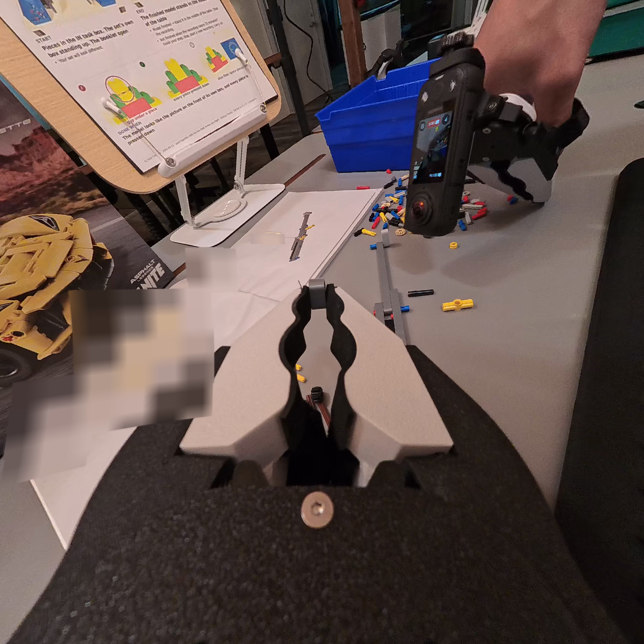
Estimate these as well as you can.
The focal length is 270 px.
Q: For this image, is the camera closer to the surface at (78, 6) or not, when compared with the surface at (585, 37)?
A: no
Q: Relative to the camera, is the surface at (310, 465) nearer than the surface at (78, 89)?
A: yes
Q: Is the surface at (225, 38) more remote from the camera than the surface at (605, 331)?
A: yes
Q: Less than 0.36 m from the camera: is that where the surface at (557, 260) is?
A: yes
